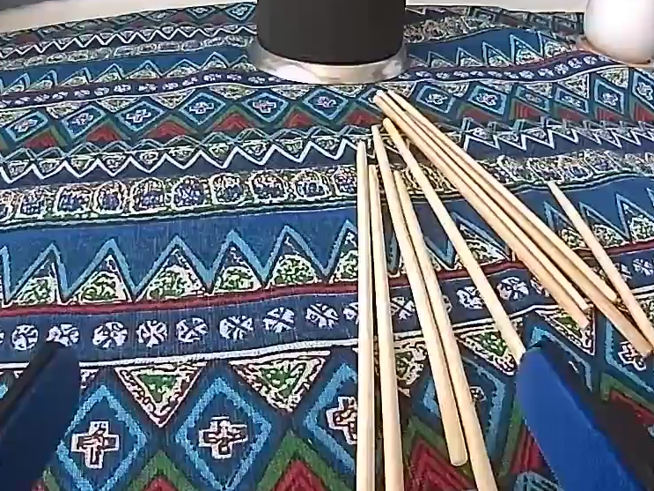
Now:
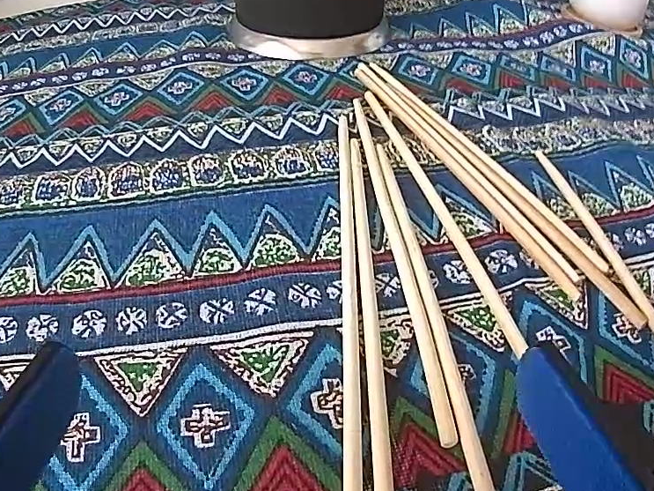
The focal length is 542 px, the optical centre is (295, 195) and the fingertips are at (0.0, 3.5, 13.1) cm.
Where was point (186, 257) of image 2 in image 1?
[207, 274]
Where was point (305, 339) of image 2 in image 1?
[322, 358]
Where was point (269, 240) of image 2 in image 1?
[288, 260]
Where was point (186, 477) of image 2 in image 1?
[202, 486]
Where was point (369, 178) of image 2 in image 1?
[386, 203]
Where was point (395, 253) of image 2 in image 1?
[410, 277]
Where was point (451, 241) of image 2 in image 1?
[464, 267]
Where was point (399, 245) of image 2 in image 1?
[414, 269]
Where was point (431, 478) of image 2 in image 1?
out of view
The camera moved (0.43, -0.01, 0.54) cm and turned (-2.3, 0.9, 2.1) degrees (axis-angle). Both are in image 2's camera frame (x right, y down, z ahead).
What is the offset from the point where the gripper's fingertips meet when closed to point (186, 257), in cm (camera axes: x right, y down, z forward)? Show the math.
Match in image 1: (207, 274)
Lens distortion: small
Without the rotation = (207, 274) rotated by (2.3, -0.9, -2.1) degrees = (201, 255)
Disparity in x = 201 - 186 = 15 px
Pixels from centre = 201 - 295 = -94 px
Depth = (focal length * move right - pixels from centre * move ahead) / disparity = (542 * 0.43 - (-94) * 0.54) / 15 = (233.06 - (-50.76)) / 15 = 283.82 / 15 = 18.9 cm
Right of the camera = (x - centre x) * depth / focal length = (186 - 295) * 18.9 / 542 = -3.8 cm
Down from the camera = (y - centre y) * depth / focal length = (257 - 195) * 18.9 / 542 = 2.2 cm
Offset = (right, down, depth) - fingertips = (-3.8, 2.2, 18.9) - (0.0, 3.5, 13.1) = (-3.8, -1.3, 5.8) cm
Between the fingers? no
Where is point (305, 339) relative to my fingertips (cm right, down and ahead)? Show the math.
Match in image 1: (322, 358)
Lens distortion: small
Without the rotation = (322, 358) rotated by (2.3, -0.9, -2.1) degrees = (319, 334)
Disparity in x = 319 - 305 = 14 px
Pixels from centre = 319 - 295 = 24 px
Depth = (focal length * move right - pixels from centre * move ahead) / disparity = (542 * 0.43 - 24 * 0.54) / 14 = (233.06 - 12.96) / 14 = 220.1 / 14 = 15.7 cm
Right of the camera = (x - centre x) * depth / focal length = (305 - 295) * 15.7 / 542 = 0.3 cm
Down from the camera = (y - centre y) * depth / focal length = (339 - 195) * 15.7 / 542 = 4.2 cm
Offset = (right, down, depth) - fingertips = (0.3, 4.2, 15.7) - (0.0, 3.5, 13.1) = (0.3, 0.7, 2.6) cm
Between the fingers? no
